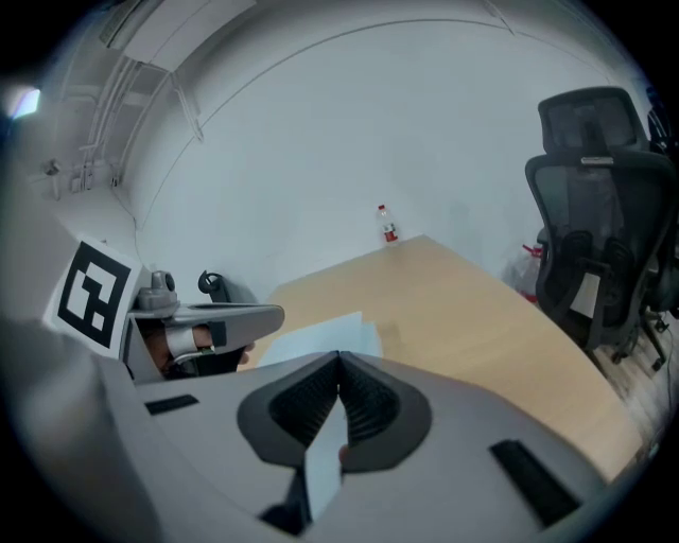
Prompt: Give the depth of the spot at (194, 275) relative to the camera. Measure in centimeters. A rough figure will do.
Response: 122

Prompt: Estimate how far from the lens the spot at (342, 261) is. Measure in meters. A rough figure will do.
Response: 0.98

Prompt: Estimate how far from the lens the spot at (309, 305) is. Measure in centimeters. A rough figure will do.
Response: 61

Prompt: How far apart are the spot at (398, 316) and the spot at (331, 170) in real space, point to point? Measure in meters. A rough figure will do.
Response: 0.81

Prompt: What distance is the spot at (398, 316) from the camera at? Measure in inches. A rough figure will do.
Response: 14

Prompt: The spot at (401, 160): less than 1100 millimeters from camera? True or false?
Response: true

